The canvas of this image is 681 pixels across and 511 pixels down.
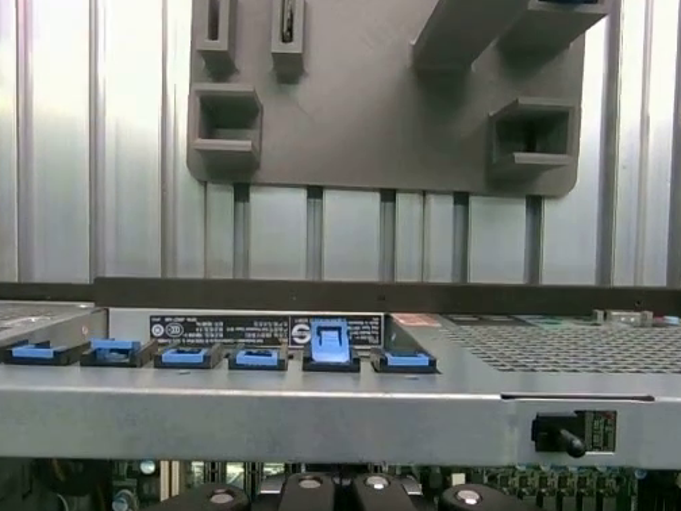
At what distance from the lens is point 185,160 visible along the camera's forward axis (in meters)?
0.28

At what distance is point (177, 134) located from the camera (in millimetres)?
283

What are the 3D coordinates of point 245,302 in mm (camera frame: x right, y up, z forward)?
(-49, -24, 272)

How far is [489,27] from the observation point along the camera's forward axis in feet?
0.77

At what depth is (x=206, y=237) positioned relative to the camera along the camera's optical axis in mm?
285

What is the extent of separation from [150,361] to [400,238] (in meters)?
0.17

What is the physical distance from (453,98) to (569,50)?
0.220 feet

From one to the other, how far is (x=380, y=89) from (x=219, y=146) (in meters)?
0.10

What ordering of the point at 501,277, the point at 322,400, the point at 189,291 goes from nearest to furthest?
the point at 322,400, the point at 189,291, the point at 501,277

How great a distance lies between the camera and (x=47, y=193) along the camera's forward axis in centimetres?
27.6

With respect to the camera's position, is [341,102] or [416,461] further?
[341,102]

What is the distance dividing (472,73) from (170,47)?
6.35 inches

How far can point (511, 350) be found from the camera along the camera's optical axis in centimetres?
18.1

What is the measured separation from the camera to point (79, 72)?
278 mm

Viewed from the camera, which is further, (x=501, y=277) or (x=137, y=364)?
(x=501, y=277)

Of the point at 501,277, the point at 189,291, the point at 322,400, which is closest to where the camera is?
the point at 322,400

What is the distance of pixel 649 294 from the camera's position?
28.2 cm

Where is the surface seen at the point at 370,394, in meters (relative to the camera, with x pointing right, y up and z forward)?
(0.007, -0.032, 0.123)

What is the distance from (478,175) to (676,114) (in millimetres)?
115

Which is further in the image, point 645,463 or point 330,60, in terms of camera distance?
point 330,60

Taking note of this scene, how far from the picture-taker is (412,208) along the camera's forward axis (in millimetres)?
294

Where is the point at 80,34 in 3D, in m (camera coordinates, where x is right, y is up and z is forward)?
(-0.139, 0.118, 0.278)

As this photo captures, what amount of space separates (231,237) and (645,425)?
0.21m
